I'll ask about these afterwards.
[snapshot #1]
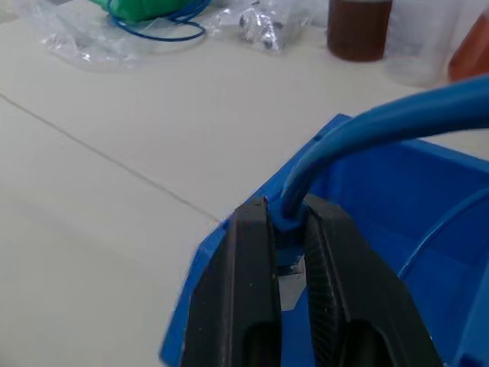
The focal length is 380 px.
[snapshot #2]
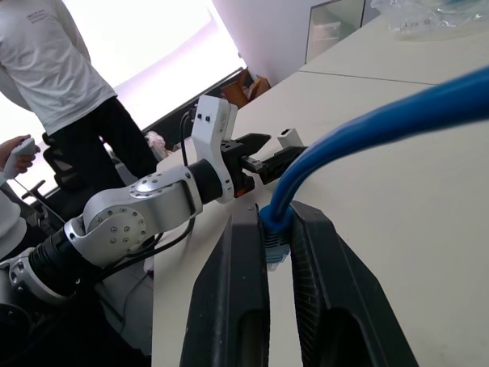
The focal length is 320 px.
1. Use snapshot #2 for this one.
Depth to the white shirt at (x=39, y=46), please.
~103.6 cm.
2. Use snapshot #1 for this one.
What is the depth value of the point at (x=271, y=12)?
~55.4 cm.
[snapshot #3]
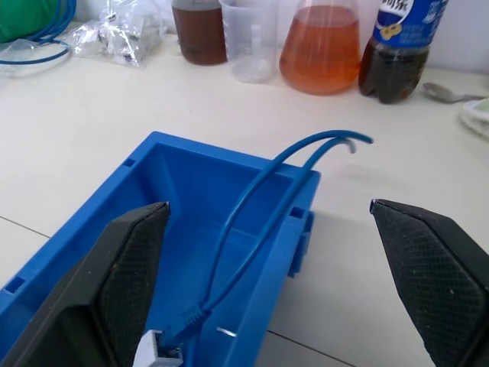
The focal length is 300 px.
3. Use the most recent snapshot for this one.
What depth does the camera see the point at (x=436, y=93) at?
~38.6 cm.
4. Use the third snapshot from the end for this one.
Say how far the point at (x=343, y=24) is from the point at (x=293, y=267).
~46.8 cm.
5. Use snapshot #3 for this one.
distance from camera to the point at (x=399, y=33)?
~32.0 cm.
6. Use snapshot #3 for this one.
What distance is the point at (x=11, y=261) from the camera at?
~25.1 cm.
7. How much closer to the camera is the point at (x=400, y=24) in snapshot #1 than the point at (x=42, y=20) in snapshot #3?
14.3 cm.
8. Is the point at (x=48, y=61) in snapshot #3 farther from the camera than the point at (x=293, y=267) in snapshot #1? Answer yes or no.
Yes.
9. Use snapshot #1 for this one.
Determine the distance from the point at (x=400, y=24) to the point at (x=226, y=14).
~29.2 cm.
